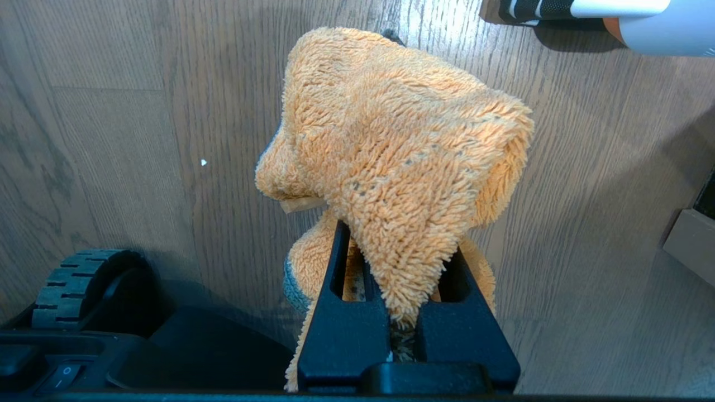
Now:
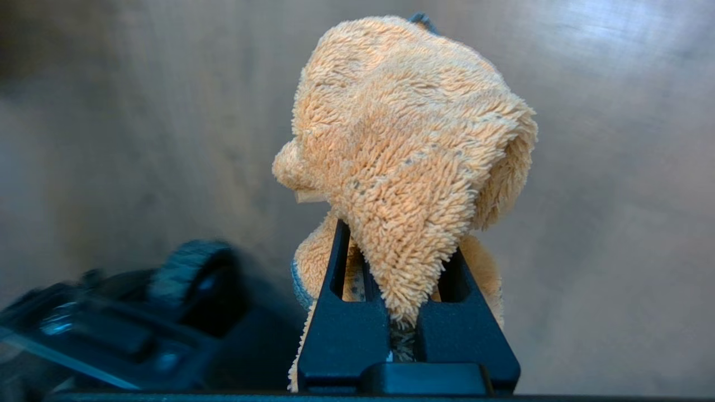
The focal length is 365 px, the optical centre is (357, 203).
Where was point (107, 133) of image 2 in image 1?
out of view
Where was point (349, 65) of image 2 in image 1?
moved
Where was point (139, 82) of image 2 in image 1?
out of view
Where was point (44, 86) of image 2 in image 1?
out of view
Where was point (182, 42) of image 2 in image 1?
out of view
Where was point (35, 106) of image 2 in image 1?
out of view
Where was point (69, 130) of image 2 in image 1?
out of view
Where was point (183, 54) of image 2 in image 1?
out of view
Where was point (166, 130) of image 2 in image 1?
out of view
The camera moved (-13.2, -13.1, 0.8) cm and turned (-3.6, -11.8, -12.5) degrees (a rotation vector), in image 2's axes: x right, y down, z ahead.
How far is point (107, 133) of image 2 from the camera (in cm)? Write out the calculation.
Match in image 1: out of view, so can't triangulate
Depth by eye: about 53.2 cm
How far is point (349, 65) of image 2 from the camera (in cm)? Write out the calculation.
Match in image 1: it moved, so can't triangulate
Depth by eye: about 11.7 cm
